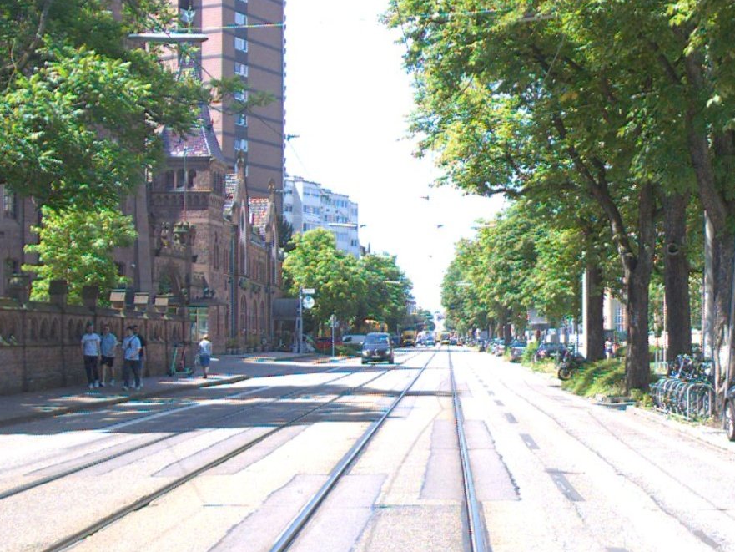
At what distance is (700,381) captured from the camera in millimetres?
25046

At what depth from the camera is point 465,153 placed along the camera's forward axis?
127ft

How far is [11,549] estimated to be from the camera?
9.89 metres

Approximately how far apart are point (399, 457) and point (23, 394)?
1989cm

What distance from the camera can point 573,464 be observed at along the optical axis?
52.4ft

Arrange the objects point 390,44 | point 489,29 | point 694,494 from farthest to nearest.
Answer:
point 390,44, point 489,29, point 694,494

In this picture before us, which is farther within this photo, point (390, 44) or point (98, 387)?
point (98, 387)

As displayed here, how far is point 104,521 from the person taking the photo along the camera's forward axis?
11380mm

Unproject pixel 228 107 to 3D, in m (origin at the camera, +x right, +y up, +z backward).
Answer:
(-3.85, 4.46, -38.14)

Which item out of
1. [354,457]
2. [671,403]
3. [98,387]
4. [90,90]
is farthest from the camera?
[98,387]

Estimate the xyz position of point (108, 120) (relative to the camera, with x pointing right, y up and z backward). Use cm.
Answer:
(-676, 387, -3623)

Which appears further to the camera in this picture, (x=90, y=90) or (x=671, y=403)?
(x=90, y=90)

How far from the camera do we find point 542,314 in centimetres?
7104

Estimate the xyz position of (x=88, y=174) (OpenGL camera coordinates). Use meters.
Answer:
(-6.97, 2.41, -34.62)

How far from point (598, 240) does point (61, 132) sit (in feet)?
59.0

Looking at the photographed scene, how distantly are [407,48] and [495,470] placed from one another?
59.1 feet

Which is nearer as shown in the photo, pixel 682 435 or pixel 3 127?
pixel 682 435

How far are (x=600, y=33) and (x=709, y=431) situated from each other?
752 cm

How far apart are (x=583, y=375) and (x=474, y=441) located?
2275 cm

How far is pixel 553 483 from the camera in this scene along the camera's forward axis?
1383cm

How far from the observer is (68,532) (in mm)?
10797

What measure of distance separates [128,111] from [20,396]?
7320 mm

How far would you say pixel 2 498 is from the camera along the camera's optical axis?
13.2 metres
